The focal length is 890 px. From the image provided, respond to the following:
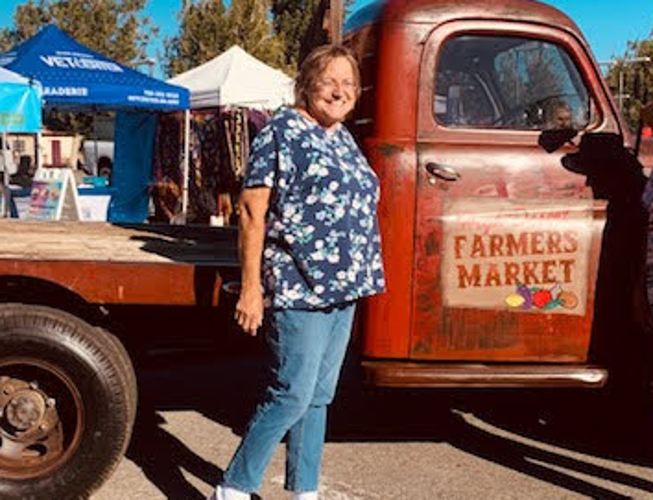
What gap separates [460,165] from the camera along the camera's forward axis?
370 centimetres

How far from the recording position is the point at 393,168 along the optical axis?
3670 mm

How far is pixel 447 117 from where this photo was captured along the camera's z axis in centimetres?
378

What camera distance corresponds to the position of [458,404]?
525 centimetres

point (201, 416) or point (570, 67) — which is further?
point (201, 416)

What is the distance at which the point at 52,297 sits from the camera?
390 cm

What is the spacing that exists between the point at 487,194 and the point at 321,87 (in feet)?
3.07

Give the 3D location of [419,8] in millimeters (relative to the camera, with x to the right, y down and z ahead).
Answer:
(403, -1046, 3801)

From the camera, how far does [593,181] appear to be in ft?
12.5

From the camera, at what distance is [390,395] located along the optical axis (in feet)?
17.8

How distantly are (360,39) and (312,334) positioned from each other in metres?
1.45

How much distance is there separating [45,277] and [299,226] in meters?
1.16

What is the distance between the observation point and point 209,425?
15.8 ft

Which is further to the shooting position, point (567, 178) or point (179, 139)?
point (179, 139)

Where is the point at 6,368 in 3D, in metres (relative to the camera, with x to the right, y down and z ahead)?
(-1.29, 0.47, 3.68)

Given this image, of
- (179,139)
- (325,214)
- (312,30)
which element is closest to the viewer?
(325,214)

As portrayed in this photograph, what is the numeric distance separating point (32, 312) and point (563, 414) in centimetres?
303

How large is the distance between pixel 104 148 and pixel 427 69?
27407 mm

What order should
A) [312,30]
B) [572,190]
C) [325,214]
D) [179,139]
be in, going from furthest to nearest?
[179,139], [312,30], [572,190], [325,214]

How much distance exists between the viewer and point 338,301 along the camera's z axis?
320cm

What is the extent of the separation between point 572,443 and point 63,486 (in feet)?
8.31

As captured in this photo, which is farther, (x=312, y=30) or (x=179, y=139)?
(x=179, y=139)

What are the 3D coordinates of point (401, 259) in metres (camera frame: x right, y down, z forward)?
(0.31, 0.04, 3.67)
